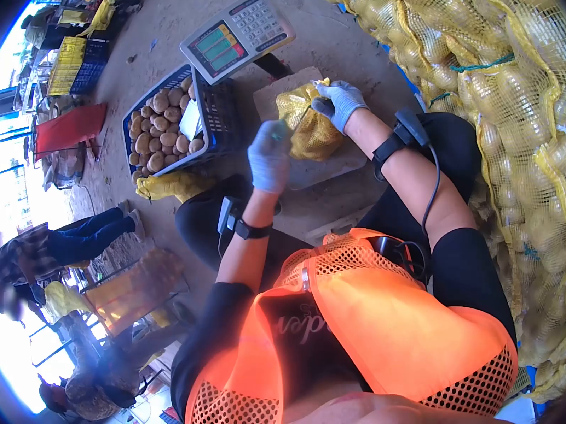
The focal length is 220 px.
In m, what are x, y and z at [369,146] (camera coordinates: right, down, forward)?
(0.135, -0.104, 0.314)

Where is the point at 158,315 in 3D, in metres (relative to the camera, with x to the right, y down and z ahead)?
(-1.024, 0.848, 1.423)

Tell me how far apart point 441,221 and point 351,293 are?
0.575 feet

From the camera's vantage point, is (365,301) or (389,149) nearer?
(365,301)

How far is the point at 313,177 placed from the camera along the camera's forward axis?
2.384 feet

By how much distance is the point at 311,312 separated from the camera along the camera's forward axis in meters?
0.262

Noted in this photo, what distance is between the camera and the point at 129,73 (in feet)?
3.376

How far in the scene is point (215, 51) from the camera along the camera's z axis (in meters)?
0.400

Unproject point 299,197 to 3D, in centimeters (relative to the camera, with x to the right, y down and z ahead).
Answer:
(6.7, -5.9, 86.9)

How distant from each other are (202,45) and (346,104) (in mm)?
386

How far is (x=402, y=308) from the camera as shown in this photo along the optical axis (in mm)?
172

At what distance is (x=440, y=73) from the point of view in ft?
0.864

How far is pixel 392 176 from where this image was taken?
30.3 centimetres

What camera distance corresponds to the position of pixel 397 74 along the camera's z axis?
58.5cm

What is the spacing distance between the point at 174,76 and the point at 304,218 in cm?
77.4

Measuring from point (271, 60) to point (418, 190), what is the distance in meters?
0.542

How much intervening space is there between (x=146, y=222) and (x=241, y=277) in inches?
49.50

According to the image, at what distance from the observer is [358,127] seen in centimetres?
31.2

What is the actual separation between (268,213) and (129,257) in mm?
1772
